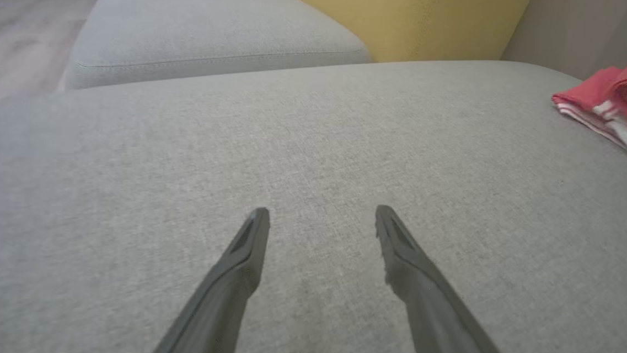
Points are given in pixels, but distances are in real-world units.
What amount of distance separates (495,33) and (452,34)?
142mm

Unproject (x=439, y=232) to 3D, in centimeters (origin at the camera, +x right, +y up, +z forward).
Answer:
(6.8, -3.0, 14.3)

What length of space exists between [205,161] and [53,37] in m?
1.84

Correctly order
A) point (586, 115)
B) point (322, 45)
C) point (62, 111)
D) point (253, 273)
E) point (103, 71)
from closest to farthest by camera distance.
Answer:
1. point (253, 273)
2. point (62, 111)
3. point (586, 115)
4. point (103, 71)
5. point (322, 45)

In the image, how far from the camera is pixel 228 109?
0.22 m

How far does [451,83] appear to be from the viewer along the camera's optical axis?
1.015ft

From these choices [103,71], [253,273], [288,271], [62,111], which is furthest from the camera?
[103,71]

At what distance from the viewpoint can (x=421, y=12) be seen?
1.691 feet

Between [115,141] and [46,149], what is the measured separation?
4.0cm

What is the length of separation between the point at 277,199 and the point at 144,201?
2.69 inches

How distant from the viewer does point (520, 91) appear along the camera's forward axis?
0.32m

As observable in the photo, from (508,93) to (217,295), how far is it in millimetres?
376

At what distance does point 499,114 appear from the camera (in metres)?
0.26

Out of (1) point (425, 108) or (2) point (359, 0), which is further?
(2) point (359, 0)

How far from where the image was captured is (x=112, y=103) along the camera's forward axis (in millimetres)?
212

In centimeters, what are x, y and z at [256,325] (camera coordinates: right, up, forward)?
(-2.2, -5.8, 10.2)

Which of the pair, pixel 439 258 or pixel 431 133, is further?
pixel 431 133

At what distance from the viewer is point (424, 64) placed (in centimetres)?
37.2

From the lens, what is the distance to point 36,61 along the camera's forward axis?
1133 millimetres

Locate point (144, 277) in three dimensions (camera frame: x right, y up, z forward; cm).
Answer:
(-7.1, -4.2, 11.1)

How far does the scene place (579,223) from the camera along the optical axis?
161mm

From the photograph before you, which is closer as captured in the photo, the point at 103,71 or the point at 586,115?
the point at 586,115

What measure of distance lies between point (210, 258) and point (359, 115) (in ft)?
0.53
